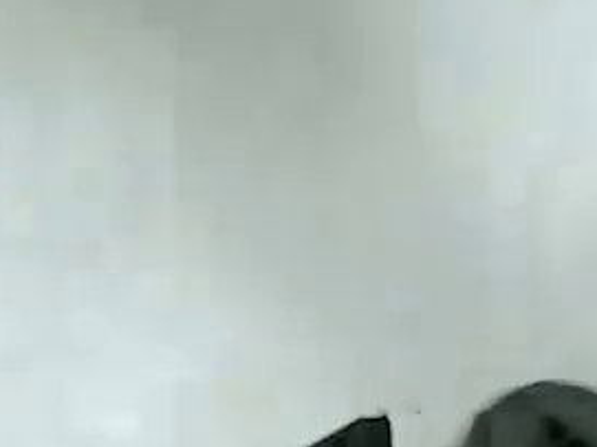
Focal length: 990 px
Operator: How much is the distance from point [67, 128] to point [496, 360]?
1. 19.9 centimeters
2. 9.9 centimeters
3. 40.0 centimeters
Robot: 2
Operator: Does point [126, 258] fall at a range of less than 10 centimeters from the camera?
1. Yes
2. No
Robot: 2
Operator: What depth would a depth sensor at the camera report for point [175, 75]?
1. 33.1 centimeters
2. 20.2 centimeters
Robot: 2
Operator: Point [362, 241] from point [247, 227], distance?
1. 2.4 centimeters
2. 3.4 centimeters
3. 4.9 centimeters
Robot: 1
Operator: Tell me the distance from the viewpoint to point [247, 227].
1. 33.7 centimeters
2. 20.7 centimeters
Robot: 2
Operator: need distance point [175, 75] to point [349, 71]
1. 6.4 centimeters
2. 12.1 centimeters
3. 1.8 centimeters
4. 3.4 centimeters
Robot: 4
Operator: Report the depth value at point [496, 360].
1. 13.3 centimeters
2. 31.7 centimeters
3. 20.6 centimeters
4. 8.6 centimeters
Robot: 3
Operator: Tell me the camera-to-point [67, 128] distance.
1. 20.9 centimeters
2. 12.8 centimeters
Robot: 1
